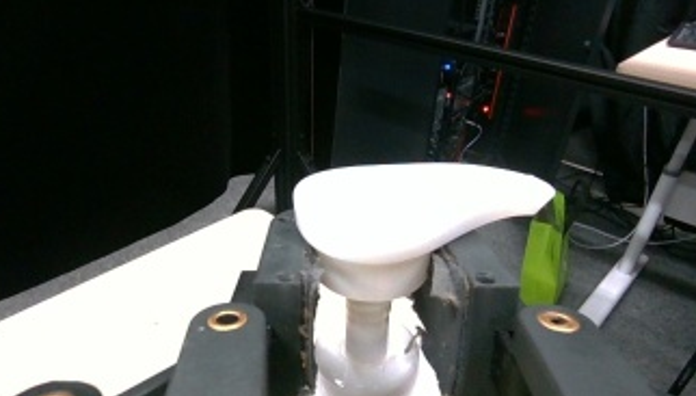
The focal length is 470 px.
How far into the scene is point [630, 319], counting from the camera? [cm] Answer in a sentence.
From the viewpoint of this photo, point [630, 319] is 139.5 centimeters away.
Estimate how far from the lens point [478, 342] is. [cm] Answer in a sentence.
Seen from the camera, point [478, 342] lies at a depth of 7.9 centimeters.
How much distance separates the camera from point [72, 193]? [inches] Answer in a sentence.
The estimated depth of point [72, 193] from the camera is 46.0 inches.
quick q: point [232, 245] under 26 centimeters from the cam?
no
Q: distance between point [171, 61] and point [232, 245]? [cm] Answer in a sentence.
The estimated distance from point [232, 245] to point [171, 61] is 85.3 centimeters.
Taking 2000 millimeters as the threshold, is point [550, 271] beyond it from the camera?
no
